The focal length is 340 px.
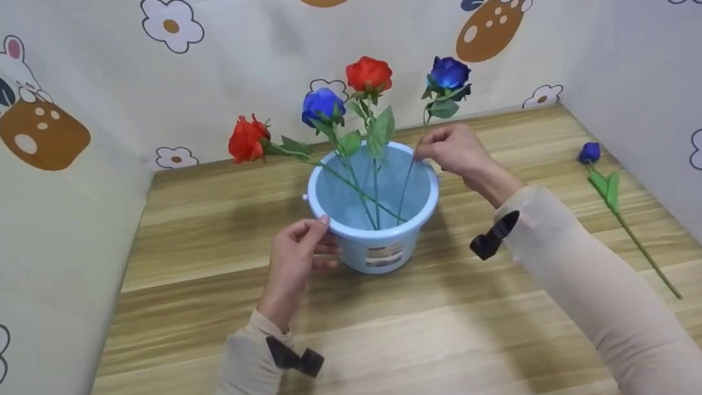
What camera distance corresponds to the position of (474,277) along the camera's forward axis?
0.566 meters

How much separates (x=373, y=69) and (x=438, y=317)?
40.9cm

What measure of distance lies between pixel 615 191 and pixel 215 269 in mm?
756

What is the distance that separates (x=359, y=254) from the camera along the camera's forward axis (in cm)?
52.6

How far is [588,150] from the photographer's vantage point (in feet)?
2.265

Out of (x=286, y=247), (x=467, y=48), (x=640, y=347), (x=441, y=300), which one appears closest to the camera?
(x=640, y=347)

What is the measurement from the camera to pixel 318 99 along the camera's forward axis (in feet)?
1.806

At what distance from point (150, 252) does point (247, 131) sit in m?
0.352

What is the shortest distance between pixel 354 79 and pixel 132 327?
54.9 centimetres

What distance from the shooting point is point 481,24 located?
0.607m

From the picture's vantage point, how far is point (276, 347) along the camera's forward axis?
39.9cm

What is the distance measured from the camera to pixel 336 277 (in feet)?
1.917

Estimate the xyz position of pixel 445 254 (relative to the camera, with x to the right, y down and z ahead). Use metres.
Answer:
(0.167, 0.100, 0.598)

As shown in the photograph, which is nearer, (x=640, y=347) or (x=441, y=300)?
(x=640, y=347)

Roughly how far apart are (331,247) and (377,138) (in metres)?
0.189

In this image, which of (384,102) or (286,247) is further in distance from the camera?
(384,102)

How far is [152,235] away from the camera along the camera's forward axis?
669 millimetres

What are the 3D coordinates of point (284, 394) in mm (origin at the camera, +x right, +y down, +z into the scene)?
(-95, 280, 478)

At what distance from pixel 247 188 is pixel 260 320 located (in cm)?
38.4

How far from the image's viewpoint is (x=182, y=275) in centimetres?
60.9

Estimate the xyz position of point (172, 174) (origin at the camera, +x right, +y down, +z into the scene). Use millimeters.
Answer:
(-415, -54, 774)

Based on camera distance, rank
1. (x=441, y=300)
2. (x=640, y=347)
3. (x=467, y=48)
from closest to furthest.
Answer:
(x=640, y=347) → (x=441, y=300) → (x=467, y=48)

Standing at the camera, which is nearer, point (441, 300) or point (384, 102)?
point (441, 300)
